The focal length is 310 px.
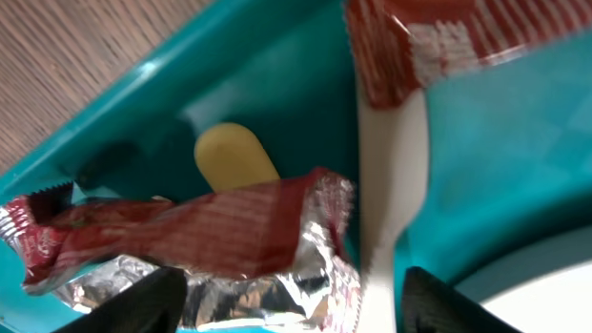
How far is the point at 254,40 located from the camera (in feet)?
0.283

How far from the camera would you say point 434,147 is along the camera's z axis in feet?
0.323

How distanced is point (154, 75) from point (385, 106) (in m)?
0.070

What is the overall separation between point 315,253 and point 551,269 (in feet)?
0.241

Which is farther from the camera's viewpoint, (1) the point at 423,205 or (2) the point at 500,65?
(1) the point at 423,205

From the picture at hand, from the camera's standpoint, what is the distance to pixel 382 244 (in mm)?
109

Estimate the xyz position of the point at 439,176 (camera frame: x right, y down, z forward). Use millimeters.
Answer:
(48, 4, 104)

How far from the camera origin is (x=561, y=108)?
88 mm

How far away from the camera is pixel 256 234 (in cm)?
9.2

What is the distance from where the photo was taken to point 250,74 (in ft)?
0.308

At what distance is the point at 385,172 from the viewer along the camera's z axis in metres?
0.098

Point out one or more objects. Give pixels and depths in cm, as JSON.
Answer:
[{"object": "pale fork", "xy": [394, 168], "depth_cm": 9.8}, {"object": "yellow spoon", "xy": [234, 158], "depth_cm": 10.3}, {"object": "red-and-white wrapper", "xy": [203, 236], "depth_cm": 9.4}]

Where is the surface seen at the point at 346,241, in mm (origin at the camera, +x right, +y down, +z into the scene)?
(19, 29, 117)

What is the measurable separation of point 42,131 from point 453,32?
14.2cm

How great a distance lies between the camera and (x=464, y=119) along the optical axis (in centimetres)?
9.3

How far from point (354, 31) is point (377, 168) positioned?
43mm

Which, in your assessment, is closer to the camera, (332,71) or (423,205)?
(332,71)
